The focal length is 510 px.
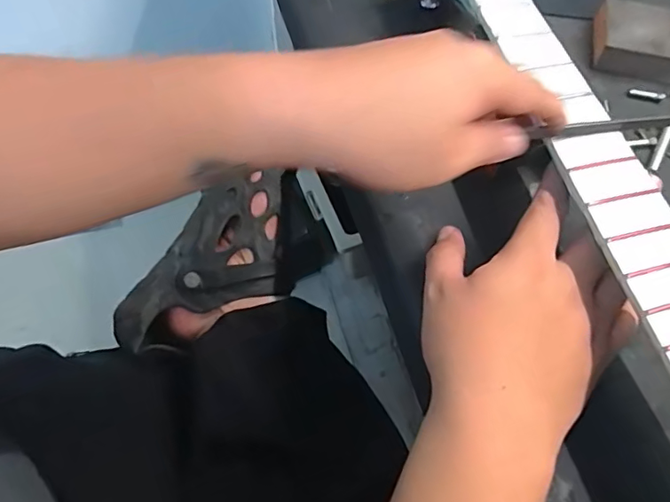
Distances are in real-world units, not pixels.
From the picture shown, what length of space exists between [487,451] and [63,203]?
0.807ft

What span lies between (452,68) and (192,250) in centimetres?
32.6

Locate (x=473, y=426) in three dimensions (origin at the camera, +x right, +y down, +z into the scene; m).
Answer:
(0.069, 0.088, 0.254)

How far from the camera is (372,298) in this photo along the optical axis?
1.132 m

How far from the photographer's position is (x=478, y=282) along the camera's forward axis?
11.45 inches

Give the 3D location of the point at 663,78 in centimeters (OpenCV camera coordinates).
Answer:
(28.2, -14.8, 42.6)

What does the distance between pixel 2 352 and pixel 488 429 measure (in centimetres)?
43.2

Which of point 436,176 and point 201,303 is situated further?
point 201,303

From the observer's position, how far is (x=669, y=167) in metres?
0.391

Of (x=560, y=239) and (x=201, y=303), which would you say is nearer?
(x=560, y=239)

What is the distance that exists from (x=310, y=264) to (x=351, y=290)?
4.64 inches

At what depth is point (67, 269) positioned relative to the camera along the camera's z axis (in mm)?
1110

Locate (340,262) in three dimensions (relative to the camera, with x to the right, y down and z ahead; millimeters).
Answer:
(13, 26, 1188)

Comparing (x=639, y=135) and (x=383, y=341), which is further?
(x=383, y=341)

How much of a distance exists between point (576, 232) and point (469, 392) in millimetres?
126

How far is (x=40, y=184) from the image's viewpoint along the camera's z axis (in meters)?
0.265

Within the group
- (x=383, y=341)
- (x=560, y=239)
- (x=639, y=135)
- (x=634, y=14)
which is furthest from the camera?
(x=383, y=341)

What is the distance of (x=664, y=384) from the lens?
30.4 cm

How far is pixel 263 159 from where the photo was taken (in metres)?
0.248

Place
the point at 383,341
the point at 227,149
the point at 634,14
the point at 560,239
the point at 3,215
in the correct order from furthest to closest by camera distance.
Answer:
the point at 383,341 > the point at 634,14 > the point at 560,239 > the point at 3,215 > the point at 227,149

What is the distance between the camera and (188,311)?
0.494 meters

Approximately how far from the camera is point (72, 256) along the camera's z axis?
111.6cm

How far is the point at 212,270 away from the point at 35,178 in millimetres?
224
